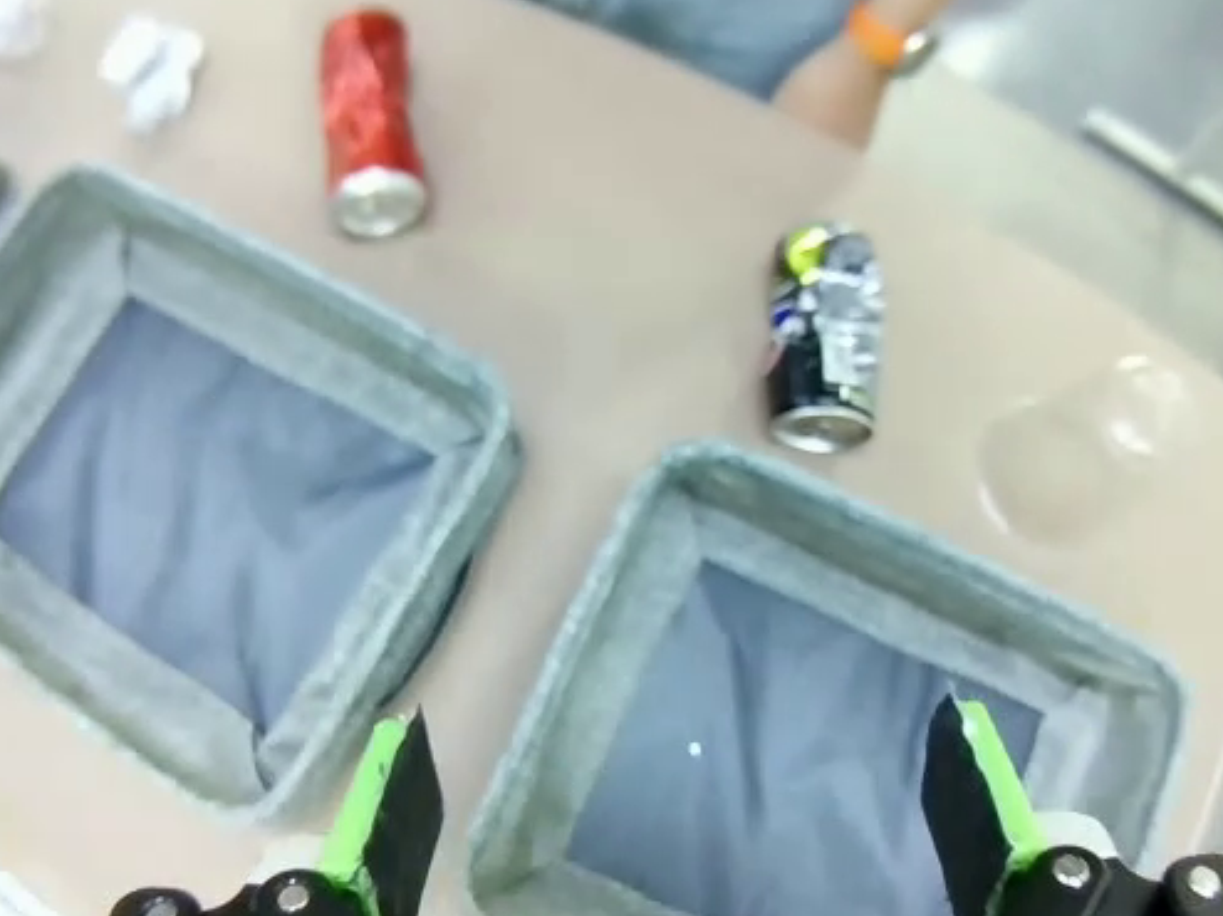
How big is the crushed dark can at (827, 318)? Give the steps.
Physical size ≈ 11.8 cm
Edges: (822, 452), (831, 224)
Apparent size = √((831 − 822)² + (452 − 224)²) = 228 px
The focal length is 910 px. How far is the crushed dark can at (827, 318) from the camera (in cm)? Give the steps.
Depth = focal length × physical size ÷ apparent size = 910 × 11.8 ÷ 228 = 47.1 cm
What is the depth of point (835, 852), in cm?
40.9
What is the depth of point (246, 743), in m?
0.396
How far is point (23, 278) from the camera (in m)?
0.402
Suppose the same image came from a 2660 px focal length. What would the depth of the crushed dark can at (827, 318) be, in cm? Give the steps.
Depth = focal length × physical size ÷ apparent size = 2660 × 11.8 ÷ 228 = 137.7 cm
